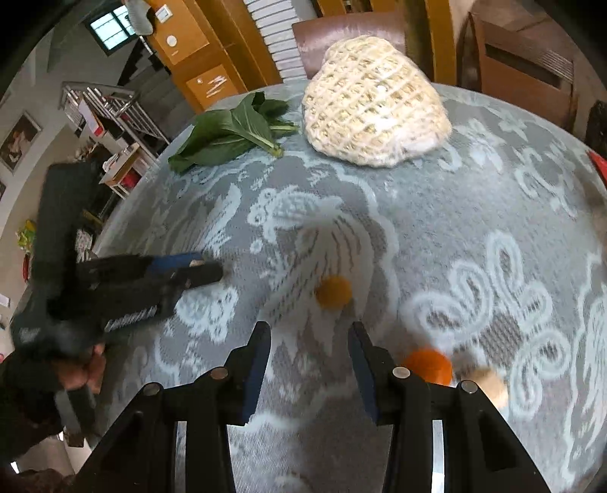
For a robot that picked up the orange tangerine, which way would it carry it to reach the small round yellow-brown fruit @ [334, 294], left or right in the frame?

Left

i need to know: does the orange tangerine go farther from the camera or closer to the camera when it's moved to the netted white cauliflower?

Farther

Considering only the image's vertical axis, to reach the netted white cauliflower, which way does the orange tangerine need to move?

Up

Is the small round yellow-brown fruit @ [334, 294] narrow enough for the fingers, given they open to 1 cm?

No

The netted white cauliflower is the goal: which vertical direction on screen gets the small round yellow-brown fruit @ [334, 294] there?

Up

